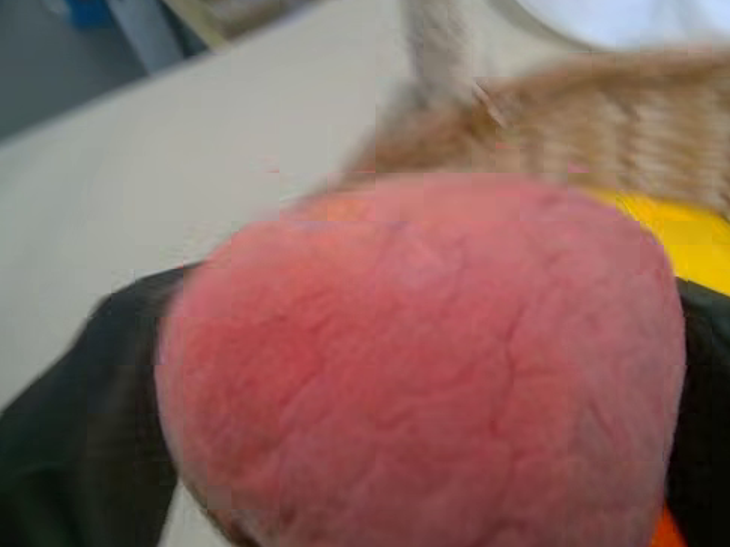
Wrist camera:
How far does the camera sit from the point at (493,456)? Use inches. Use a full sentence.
The picture puts the point at (493,456) at a depth of 2.2 in.

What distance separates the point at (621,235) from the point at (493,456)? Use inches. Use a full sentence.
As the crow flies, the point at (621,235) to the point at (493,456) is 1.2 in.

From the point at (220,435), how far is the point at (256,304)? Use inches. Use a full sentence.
The vector from the point at (220,435) to the point at (256,304) has a length of 0.5 in.

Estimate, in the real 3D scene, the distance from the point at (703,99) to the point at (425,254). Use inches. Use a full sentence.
The estimated distance from the point at (425,254) to the point at (703,99) is 6.8 in.

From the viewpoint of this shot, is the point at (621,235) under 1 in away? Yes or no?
No

